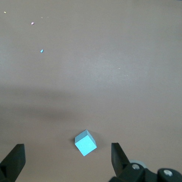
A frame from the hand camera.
[request] Is the target, the loose light blue block at 85,142, left or right of where the fingers are?
[reply] right
[request] Teleop check — nudging the hand 60 cm forward, would it still be short of the loose light blue block at 85,142?
[reply] no
